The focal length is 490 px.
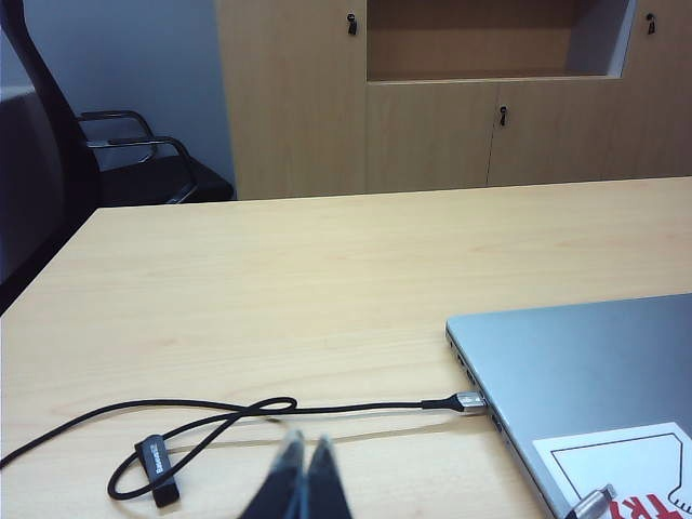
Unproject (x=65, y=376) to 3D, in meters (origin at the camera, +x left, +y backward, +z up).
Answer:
(0.215, -0.367, -0.086)

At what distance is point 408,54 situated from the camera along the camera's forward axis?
2.18m

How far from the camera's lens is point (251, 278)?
19.81 inches

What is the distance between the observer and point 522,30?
2.21m

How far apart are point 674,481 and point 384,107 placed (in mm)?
1730

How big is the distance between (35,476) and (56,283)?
10.18 inches

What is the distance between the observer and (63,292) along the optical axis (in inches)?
18.95

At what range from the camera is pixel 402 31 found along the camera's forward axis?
213.3 centimetres

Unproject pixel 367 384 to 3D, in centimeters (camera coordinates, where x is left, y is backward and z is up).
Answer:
(-0.9, -35.6, -9.0)

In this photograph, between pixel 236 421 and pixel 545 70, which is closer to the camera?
pixel 236 421

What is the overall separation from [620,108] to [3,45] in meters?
2.48

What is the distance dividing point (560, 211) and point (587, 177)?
1.62m

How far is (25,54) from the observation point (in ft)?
4.81

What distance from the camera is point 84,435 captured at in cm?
31.5

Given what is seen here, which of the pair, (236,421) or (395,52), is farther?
(395,52)

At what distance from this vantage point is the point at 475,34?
218.6 cm

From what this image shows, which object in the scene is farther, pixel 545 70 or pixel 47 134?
pixel 545 70
